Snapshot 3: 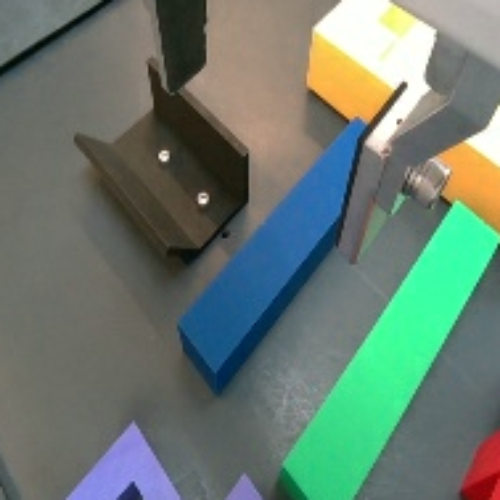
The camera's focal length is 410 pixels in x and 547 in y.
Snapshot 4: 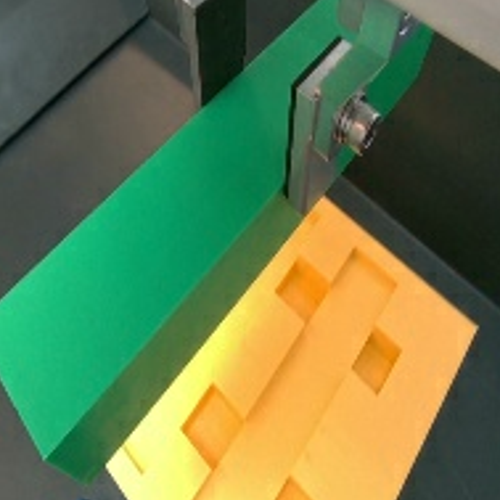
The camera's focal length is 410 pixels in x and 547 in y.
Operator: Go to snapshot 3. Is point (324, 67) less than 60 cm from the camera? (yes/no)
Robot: yes
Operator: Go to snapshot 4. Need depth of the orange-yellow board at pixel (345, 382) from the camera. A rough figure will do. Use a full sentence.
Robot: Seen from the camera, the orange-yellow board at pixel (345, 382) lies at a depth of 29 cm.
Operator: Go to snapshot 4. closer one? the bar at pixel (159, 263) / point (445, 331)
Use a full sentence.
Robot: The bar at pixel (159, 263) and point (445, 331) differ in depth, and the closer of them is the bar at pixel (159, 263).
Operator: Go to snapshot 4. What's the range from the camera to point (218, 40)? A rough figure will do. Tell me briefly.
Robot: The range from the camera to point (218, 40) is 15 cm.
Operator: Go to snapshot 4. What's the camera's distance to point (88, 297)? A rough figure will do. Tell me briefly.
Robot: The camera's distance to point (88, 297) comes out to 13 cm.
